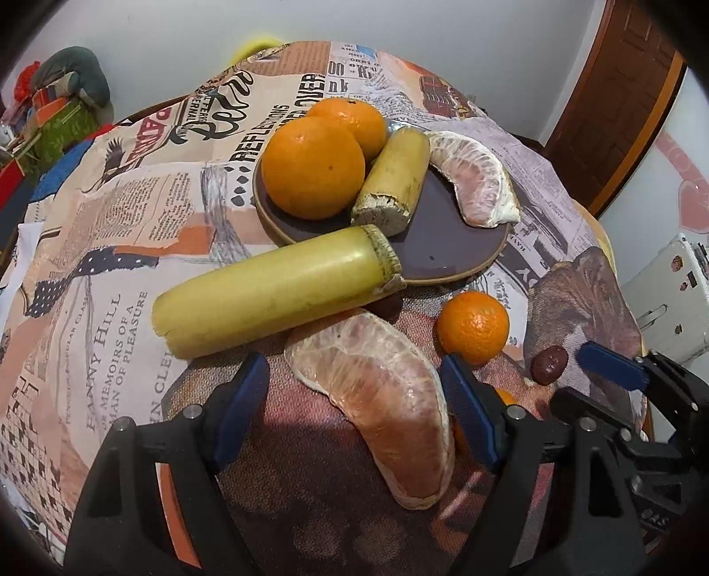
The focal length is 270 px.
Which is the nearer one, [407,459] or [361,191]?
[407,459]

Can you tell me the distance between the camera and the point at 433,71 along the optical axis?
117.6cm

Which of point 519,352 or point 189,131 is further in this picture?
point 189,131

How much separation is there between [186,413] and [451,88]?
0.673 m

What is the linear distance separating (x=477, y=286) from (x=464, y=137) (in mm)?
142

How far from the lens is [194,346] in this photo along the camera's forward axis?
0.096m

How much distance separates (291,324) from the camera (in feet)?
0.345

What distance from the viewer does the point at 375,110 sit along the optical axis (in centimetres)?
18.1

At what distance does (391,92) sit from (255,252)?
361 millimetres

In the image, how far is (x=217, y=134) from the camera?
240 mm

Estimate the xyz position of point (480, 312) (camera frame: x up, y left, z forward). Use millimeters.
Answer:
(-12, -58, 117)

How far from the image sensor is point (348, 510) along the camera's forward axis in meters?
0.083

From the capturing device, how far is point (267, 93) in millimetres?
342

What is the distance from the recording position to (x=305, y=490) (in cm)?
8.6

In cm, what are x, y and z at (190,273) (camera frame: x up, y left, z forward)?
(0.7, 9.5, 13.6)

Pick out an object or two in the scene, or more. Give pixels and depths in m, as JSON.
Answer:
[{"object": "plate", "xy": [443, 248], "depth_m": 0.171}, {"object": "pomelo wedge", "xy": [381, 398], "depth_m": 0.103}]

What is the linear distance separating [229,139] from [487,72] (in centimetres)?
181.2

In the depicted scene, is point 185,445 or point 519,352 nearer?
point 185,445
